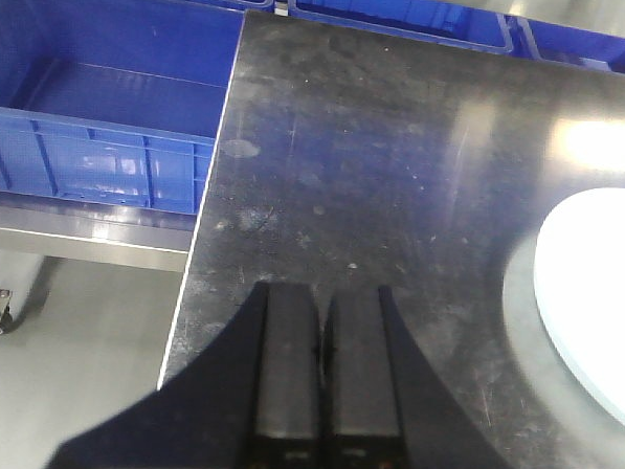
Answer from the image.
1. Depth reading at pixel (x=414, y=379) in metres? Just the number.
0.088
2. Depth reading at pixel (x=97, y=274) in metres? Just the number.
1.183
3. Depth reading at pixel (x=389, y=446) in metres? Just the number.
0.076
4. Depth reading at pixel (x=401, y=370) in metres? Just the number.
0.090
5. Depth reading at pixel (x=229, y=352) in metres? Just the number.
0.091
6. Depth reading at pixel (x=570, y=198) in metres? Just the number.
0.356
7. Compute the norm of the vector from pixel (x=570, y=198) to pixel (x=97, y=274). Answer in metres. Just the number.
1.064
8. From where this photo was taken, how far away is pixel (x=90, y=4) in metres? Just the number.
0.842
